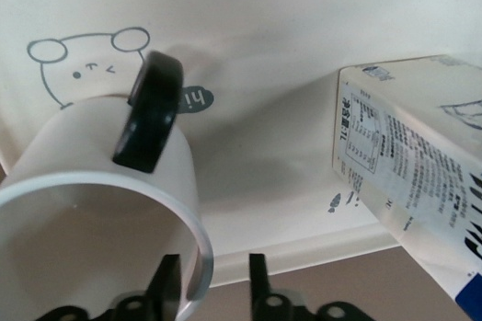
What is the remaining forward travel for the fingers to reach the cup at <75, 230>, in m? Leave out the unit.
0.035

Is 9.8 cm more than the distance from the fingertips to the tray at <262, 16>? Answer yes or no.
no

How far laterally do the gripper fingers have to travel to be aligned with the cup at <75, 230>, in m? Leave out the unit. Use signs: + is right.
-0.080

